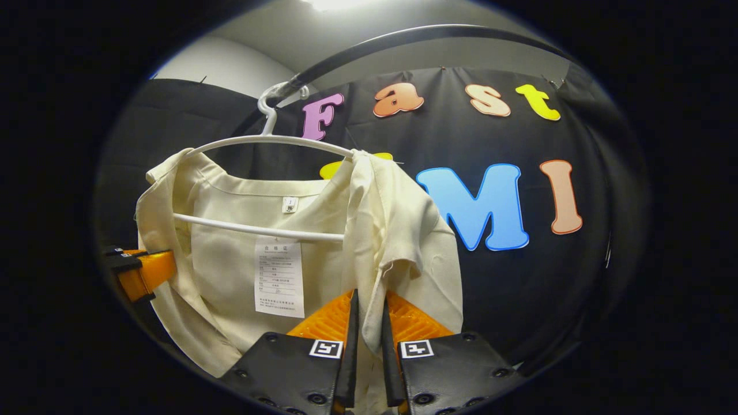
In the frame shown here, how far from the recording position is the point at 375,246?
5.01 inches

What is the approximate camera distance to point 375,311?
0.099 metres

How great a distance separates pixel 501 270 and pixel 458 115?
2.047ft

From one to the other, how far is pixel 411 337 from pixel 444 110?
0.770 m

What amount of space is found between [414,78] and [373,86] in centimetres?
21.6

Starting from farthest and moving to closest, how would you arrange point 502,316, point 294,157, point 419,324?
point 294,157, point 502,316, point 419,324

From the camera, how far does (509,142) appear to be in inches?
18.19

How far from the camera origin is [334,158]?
28.49 inches

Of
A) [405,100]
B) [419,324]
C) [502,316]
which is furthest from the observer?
[405,100]

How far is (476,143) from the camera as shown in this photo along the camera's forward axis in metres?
0.510

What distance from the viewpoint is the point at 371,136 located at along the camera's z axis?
673mm

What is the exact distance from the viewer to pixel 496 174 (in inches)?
18.41

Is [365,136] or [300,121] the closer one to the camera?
[365,136]

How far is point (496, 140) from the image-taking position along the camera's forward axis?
0.482 m

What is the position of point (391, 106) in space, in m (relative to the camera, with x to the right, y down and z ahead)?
(0.091, -0.512, 0.666)

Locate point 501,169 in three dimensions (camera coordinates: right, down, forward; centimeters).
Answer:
(41.3, -15.2, 46.3)

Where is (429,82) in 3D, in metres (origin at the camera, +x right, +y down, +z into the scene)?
(0.274, -0.687, 0.625)

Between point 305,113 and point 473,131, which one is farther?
point 305,113

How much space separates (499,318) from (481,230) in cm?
35.4

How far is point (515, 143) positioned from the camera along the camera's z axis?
0.452 metres

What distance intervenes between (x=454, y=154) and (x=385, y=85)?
1.836 feet

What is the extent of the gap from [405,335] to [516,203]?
567 millimetres

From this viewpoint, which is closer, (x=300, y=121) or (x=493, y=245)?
(x=493, y=245)
